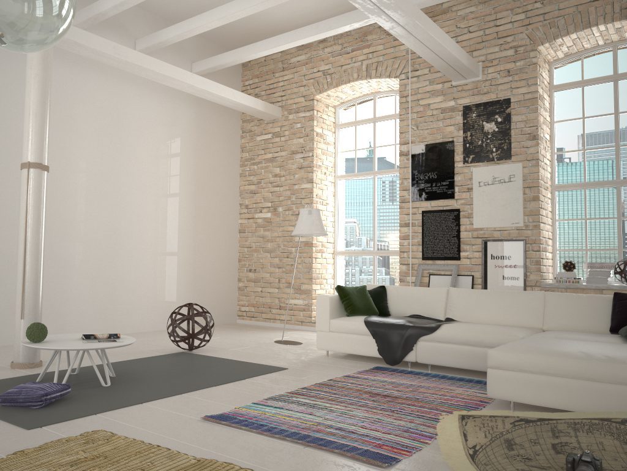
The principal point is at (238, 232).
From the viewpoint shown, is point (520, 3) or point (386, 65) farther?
point (386, 65)

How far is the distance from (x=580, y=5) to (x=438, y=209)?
9.38ft

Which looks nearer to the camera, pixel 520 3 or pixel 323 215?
pixel 520 3

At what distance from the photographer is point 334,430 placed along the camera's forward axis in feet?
10.7

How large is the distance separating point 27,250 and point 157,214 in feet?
10.7

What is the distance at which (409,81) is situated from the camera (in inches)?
305

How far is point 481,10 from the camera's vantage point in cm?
717

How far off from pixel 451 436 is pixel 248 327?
5.99 metres

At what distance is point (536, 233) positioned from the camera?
21.6ft

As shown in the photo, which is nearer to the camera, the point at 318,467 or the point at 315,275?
the point at 318,467

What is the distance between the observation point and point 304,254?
8.74 meters

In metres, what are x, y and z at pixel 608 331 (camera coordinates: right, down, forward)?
(3.32, 0.88, 4.90)

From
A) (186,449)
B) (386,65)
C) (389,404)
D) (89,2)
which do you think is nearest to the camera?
(186,449)

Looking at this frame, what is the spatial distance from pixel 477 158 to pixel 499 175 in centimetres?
37

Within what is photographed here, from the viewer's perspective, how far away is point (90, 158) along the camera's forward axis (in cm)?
738

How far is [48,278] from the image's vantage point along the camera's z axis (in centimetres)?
686

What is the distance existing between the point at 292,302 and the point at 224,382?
442 cm

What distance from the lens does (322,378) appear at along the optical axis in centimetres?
481

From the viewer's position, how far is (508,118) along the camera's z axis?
685cm

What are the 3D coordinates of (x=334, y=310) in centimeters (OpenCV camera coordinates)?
(106, 85, 603)

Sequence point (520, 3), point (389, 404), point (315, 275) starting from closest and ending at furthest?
point (389, 404)
point (520, 3)
point (315, 275)

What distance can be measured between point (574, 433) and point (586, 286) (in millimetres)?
4003

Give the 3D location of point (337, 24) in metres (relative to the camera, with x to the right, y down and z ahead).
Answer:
(1.29, -2.71, 7.12)
